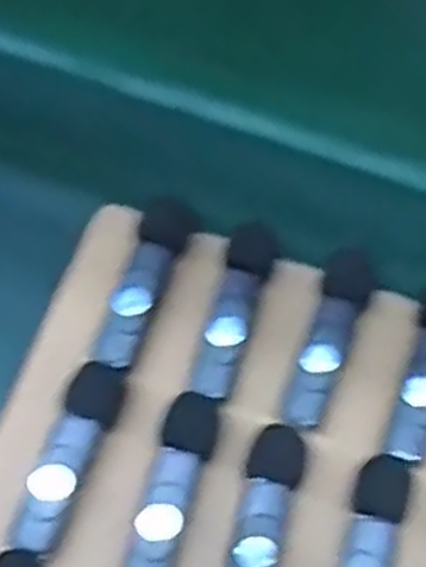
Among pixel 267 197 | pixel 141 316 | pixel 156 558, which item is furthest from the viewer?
pixel 267 197

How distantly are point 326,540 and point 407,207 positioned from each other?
0.132 m

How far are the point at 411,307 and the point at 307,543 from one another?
0.285 feet

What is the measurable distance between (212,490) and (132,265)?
82mm

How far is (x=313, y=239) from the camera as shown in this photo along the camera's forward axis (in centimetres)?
33.9

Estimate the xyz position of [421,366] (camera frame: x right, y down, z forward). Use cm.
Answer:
(7.0, 2.8, 30.8)

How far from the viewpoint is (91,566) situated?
30.0cm

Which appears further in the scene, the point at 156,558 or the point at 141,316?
the point at 141,316

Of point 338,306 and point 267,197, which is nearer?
point 338,306

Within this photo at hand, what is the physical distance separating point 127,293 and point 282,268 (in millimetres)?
55

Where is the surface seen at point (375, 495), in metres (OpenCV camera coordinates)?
(0.051, 0.067, 0.290)

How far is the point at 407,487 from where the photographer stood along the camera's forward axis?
293mm

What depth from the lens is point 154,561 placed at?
28.3cm

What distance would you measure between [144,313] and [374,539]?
0.105 m

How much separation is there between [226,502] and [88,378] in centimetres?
6.1

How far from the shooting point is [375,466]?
0.293 m

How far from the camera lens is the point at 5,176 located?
0.433m

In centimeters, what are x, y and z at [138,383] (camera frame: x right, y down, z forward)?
(-2.5, 3.4, 31.5)

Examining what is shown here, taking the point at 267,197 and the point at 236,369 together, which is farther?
the point at 267,197

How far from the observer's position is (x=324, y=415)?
0.305m

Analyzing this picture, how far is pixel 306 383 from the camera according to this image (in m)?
0.306

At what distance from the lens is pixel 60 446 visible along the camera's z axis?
0.298 metres

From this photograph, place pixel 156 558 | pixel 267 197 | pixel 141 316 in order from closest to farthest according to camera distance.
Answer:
pixel 156 558
pixel 141 316
pixel 267 197
